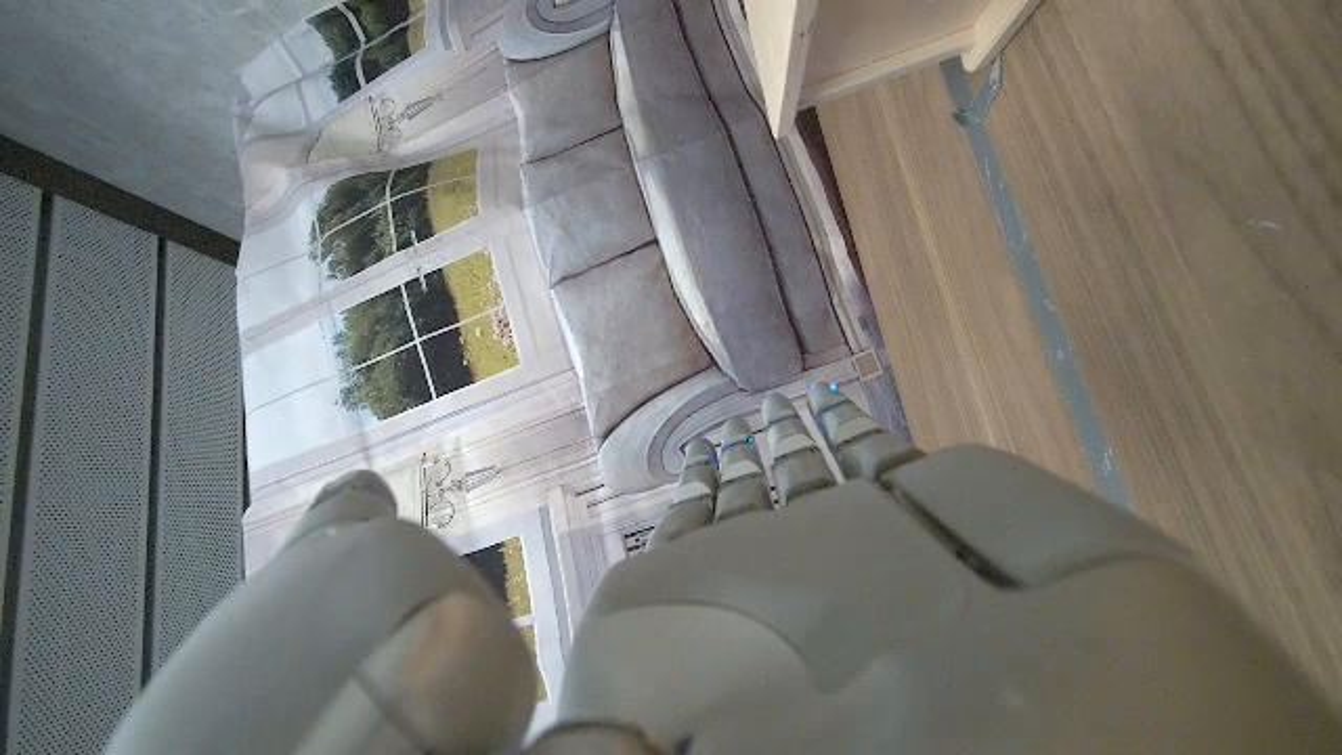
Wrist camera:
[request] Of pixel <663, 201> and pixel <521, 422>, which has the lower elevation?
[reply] pixel <663, 201>
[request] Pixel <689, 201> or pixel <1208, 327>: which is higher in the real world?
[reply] pixel <689, 201>
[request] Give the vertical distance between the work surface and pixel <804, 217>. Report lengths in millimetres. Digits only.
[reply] 46
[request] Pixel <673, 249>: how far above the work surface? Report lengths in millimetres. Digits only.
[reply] 204
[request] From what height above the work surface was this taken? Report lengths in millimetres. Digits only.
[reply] 153
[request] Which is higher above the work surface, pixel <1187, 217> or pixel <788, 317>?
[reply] pixel <788, 317>
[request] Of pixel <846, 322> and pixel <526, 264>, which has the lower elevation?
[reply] pixel <846, 322>
